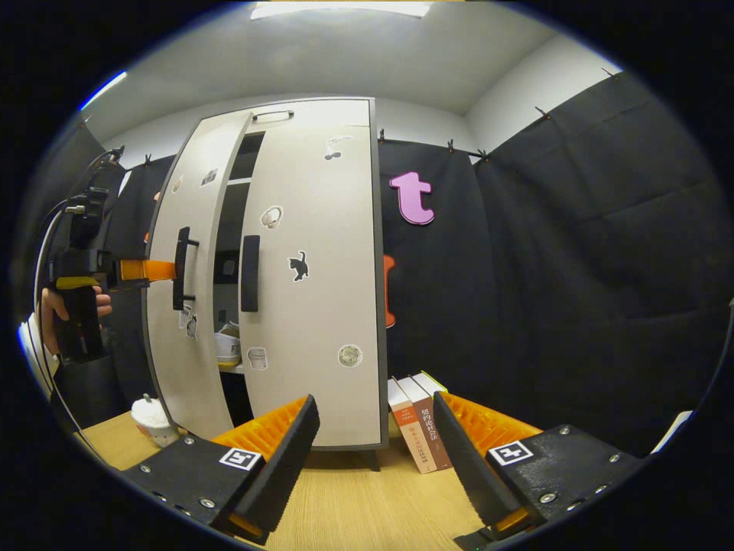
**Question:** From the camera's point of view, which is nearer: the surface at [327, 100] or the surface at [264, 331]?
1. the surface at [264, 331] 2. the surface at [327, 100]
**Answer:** 1

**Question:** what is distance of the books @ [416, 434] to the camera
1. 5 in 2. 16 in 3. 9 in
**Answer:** 2

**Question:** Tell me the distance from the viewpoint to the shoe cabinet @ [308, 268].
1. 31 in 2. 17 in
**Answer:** 2

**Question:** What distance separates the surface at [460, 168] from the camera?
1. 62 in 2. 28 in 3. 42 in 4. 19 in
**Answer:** 3

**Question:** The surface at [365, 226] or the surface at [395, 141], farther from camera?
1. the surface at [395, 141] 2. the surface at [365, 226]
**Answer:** 1

